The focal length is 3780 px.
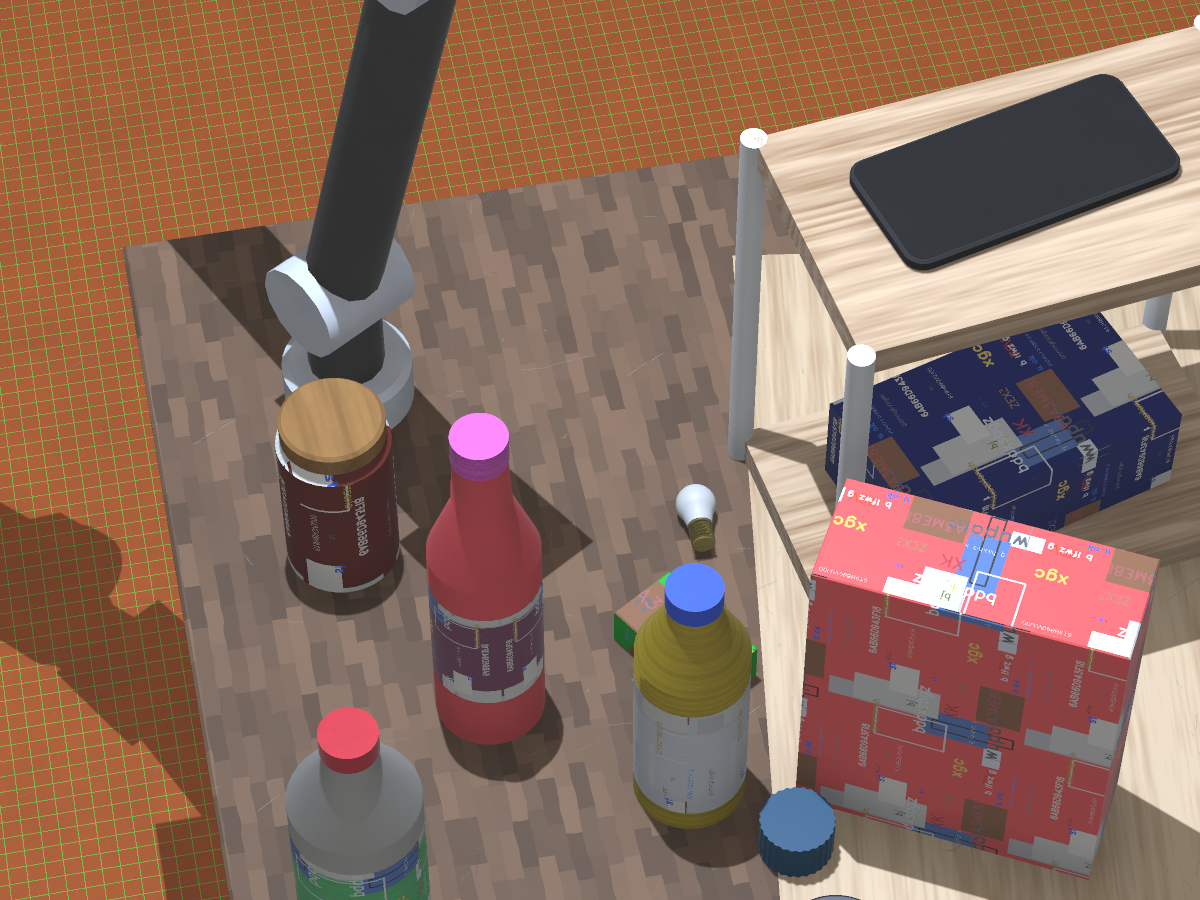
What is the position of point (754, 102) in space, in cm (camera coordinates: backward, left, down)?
(-326.6, -13.3, -30.0)

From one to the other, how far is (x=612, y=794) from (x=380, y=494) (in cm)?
20.5

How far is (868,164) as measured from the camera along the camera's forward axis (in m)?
1.937

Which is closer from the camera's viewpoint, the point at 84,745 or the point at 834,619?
the point at 834,619

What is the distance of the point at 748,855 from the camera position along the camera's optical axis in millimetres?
2000

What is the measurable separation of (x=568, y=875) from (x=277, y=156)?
4.423 feet

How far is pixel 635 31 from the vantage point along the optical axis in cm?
331.8

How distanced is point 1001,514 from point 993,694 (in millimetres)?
200

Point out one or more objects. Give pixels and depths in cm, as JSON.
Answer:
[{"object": "bulb", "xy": [698, 515], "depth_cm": 211.6}, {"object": "box", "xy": [1022, 426], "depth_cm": 207.8}]

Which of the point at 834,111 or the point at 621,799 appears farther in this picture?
the point at 834,111

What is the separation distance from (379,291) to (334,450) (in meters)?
0.123

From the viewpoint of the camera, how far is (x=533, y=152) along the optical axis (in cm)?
323.0

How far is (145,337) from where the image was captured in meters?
2.221

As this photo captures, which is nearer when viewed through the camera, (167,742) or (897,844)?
(897,844)

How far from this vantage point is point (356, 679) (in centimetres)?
207.0

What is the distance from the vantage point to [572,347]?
7.268 feet

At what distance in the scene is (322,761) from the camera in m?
1.831

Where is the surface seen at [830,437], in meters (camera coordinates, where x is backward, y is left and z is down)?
(-2.108, -0.128, -0.007)
